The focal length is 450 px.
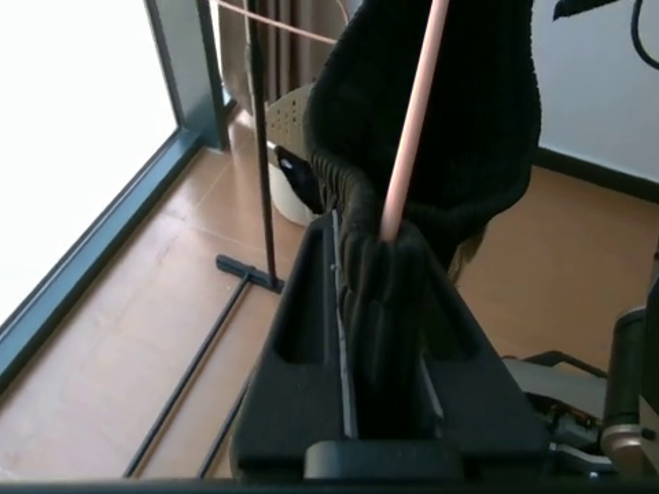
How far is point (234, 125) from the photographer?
1.812 metres

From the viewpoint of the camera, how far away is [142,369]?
1244 mm

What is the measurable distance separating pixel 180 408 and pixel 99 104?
91.9cm

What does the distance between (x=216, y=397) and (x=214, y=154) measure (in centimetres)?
93.2

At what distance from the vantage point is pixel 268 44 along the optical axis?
1.565 meters

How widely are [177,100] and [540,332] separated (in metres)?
1.473

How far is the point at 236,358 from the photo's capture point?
1280 millimetres

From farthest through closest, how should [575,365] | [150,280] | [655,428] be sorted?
[150,280], [575,365], [655,428]

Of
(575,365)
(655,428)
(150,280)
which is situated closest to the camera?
(655,428)

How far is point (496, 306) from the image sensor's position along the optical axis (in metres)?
1.407

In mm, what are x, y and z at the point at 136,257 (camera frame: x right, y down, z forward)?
(-629, 34, 1442)

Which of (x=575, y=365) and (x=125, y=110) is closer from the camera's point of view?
(x=575, y=365)

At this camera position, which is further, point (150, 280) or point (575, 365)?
point (150, 280)

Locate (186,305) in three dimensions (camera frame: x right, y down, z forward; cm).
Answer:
(-44.0, 17.9, 136.1)

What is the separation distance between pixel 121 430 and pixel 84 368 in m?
0.215

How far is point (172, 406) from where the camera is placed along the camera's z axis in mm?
1199

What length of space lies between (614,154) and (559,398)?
3.541ft

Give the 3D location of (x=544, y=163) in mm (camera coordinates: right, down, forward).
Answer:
(840, -325, 1736)

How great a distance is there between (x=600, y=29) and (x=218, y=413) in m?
1.590

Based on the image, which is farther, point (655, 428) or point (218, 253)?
point (218, 253)

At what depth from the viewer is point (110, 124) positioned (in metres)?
1.400

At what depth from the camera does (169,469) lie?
3.639ft

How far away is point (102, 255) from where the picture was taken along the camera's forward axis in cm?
139.6
